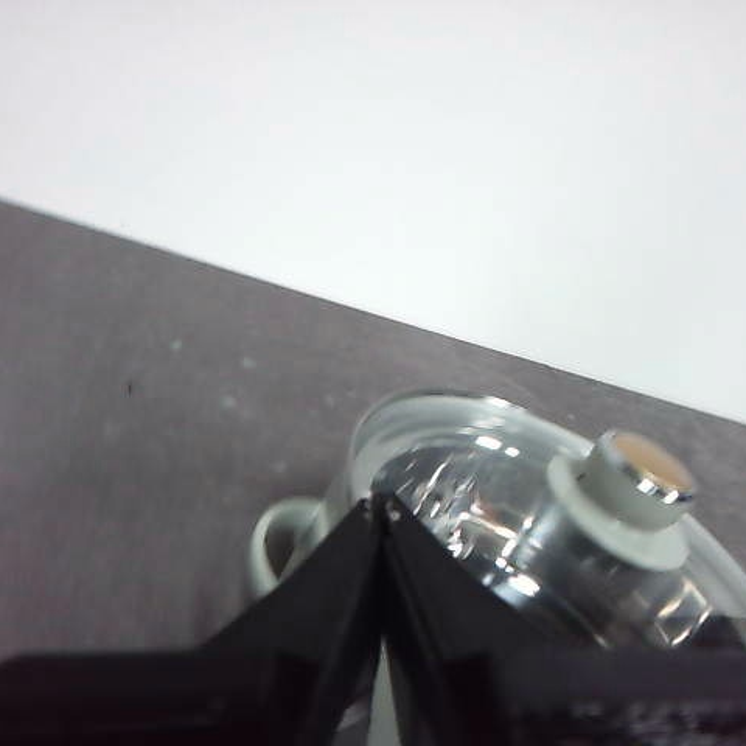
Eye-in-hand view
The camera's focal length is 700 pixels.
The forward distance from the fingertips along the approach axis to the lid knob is 149 mm.
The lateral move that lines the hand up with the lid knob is 107 mm right.
